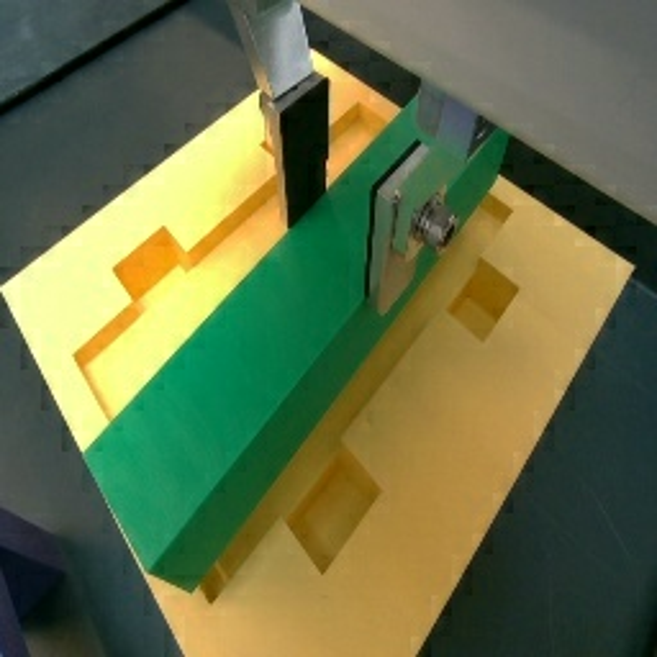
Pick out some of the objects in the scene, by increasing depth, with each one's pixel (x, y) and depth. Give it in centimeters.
1. yellow board with slots: [363, 540], 14.8 cm
2. dark purple block: [32, 563], 17.7 cm

